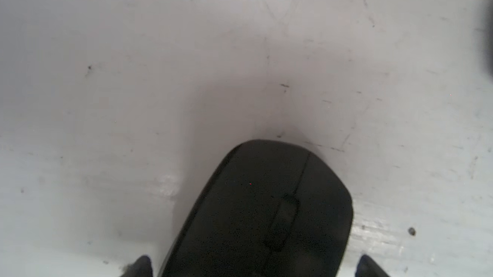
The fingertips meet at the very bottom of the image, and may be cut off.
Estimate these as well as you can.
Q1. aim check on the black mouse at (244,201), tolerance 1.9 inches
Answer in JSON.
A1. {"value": true}

